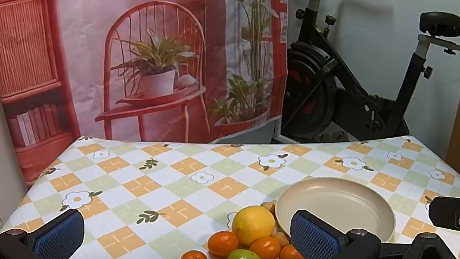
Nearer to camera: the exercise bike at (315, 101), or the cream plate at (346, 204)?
cream plate

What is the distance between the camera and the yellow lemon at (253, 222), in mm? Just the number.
414

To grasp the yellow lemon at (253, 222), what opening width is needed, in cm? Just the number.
5.9

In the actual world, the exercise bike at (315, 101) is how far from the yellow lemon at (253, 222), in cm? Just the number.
125.4

